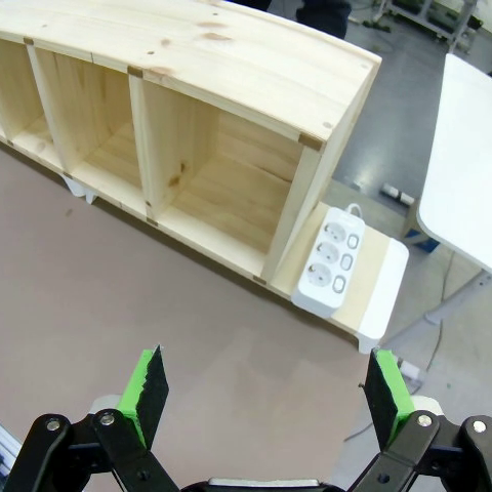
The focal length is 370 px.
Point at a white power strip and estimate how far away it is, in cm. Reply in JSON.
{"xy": [330, 258], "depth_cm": 54.5}
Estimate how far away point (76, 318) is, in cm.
52.9
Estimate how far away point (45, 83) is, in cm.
42.6
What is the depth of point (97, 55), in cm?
33.9
